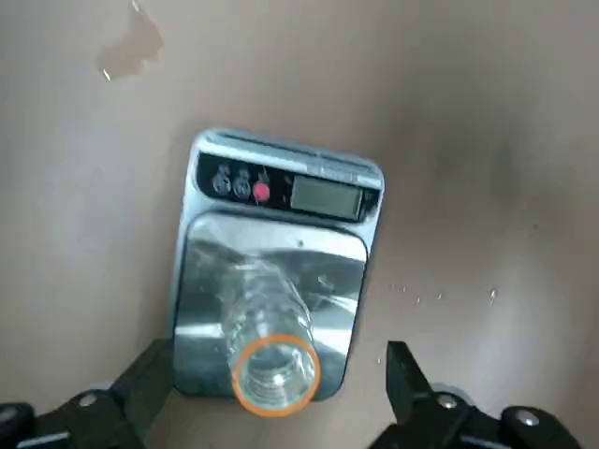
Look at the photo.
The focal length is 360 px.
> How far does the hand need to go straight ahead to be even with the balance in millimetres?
125
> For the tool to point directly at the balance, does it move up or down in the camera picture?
up
